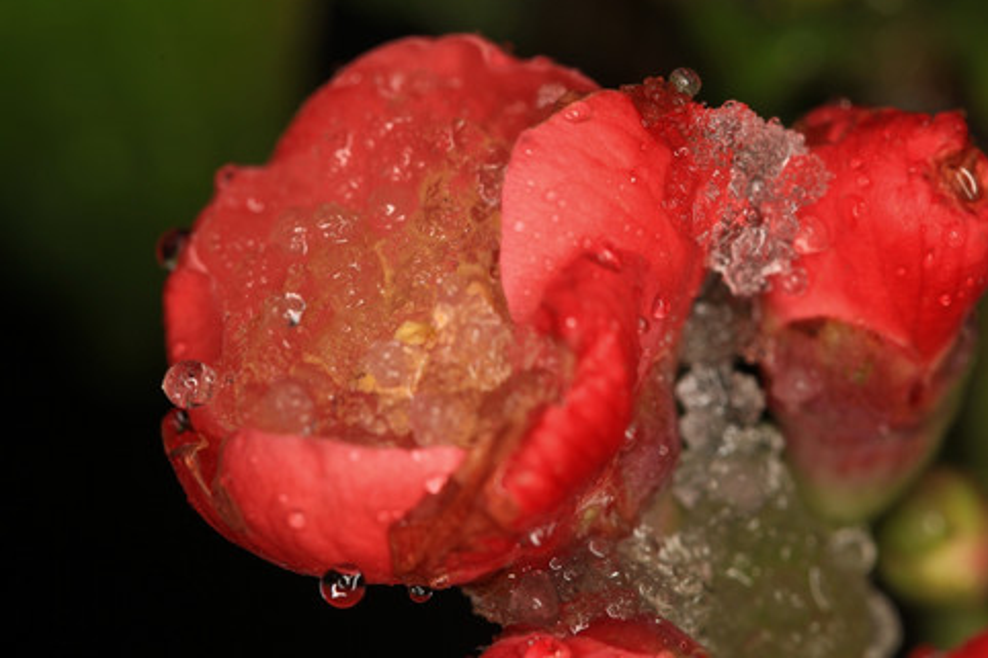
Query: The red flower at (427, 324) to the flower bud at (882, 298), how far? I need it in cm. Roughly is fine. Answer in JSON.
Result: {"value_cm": 2}
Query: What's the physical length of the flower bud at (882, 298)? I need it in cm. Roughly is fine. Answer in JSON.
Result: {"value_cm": 2}
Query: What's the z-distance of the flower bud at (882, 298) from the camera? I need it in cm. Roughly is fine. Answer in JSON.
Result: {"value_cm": 10}
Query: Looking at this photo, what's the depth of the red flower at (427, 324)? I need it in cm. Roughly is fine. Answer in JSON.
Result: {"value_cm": 9}
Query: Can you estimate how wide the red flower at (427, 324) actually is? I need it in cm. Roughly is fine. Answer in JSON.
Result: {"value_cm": 3}
